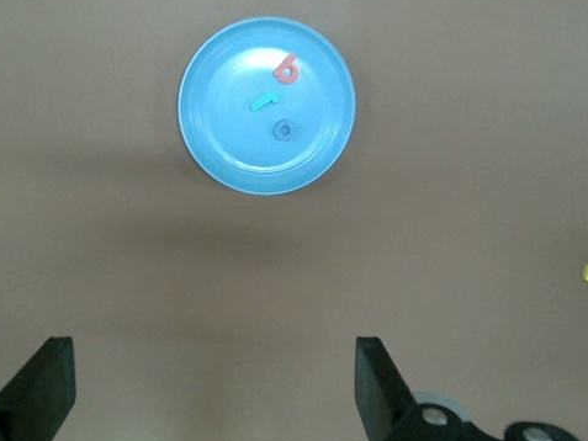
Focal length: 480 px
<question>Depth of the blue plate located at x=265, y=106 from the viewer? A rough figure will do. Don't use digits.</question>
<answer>Five hundred fifty-three millimetres.</answer>
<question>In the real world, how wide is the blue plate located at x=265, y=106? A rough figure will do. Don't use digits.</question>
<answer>One hundred ninety-eight millimetres.</answer>
